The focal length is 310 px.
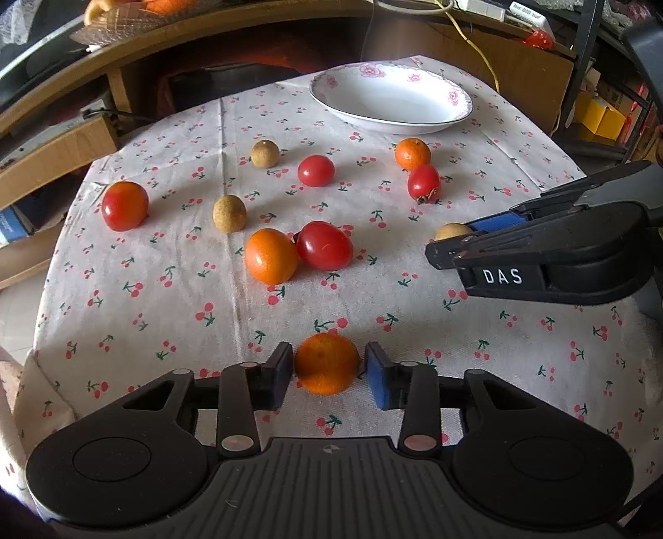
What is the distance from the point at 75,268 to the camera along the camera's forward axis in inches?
7.88

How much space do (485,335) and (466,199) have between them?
120 millimetres

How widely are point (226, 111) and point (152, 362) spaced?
31.4 cm

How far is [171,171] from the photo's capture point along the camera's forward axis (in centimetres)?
26.6

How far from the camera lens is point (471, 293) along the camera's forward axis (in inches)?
4.98

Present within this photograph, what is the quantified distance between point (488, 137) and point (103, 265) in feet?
1.335

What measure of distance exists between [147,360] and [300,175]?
0.175 m

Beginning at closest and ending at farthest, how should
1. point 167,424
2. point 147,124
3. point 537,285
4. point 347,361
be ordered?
1. point 167,424
2. point 537,285
3. point 347,361
4. point 147,124

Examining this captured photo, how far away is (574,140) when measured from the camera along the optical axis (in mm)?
635

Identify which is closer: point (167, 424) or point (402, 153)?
point (167, 424)

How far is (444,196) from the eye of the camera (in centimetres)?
24.0

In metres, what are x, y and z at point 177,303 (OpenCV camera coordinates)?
(-0.100, 0.015, 0.186)

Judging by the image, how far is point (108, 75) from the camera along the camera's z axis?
0.257 metres

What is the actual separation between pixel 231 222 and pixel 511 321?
0.201m

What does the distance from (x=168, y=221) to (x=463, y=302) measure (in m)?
0.232

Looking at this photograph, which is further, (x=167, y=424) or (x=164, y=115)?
(x=164, y=115)

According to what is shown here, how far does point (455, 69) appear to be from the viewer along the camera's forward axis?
36.6 cm

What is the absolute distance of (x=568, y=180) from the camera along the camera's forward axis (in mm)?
258

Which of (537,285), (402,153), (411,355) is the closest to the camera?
(537,285)

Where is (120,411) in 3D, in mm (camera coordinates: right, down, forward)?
(-56, 35, 63)

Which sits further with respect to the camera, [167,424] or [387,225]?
[387,225]

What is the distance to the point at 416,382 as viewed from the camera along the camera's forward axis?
0.298ft

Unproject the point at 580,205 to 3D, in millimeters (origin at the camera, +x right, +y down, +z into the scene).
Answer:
(108, -33, 99)
